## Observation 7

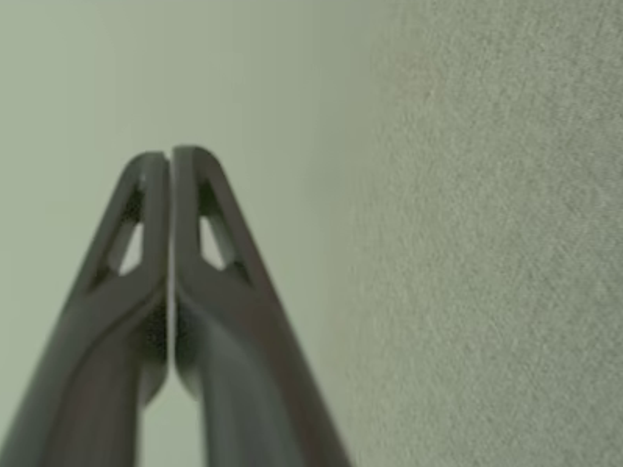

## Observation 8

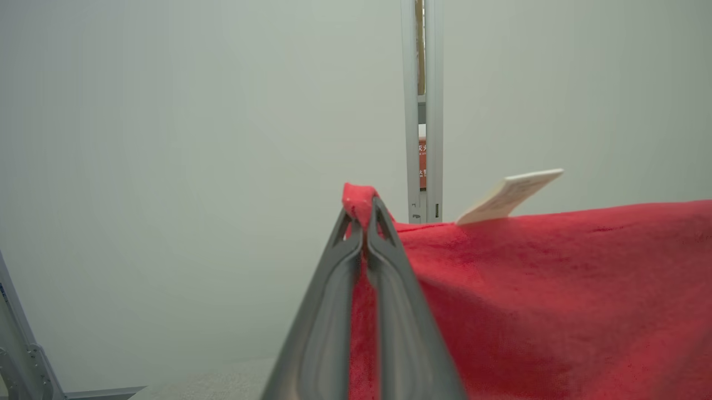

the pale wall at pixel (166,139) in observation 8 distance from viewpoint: 57.2 cm.
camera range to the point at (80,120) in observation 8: 54.3 cm.
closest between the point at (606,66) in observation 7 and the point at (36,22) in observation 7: The point at (606,66) in observation 7.
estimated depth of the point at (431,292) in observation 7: 34.1 cm.
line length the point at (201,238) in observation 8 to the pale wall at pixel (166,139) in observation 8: 23.2 cm.
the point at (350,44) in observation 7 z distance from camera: 80.1 cm.
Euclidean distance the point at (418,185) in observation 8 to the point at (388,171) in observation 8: 8.0 cm.
